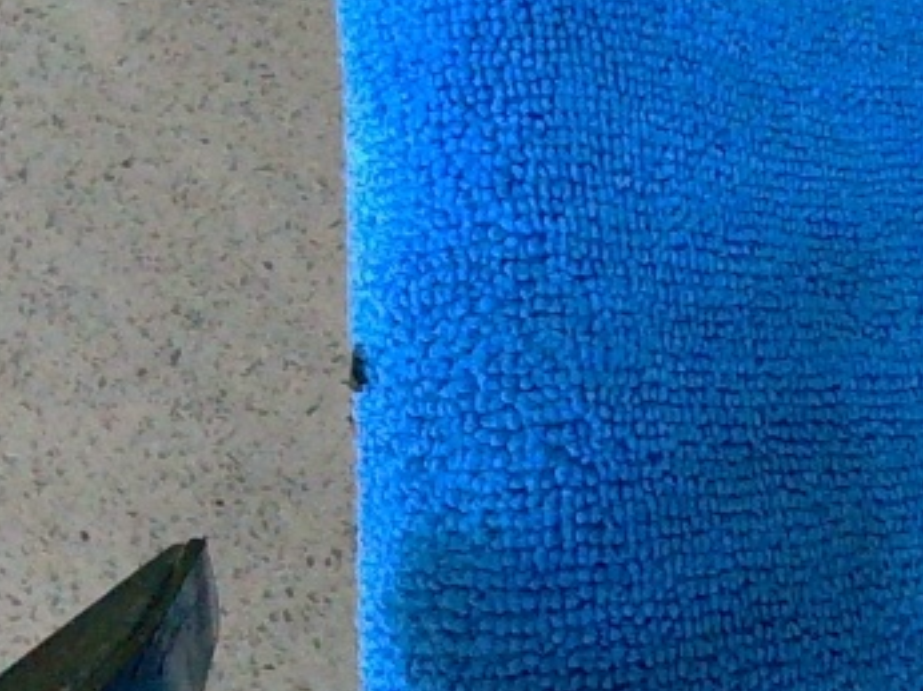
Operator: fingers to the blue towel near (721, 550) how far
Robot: 1.9 cm
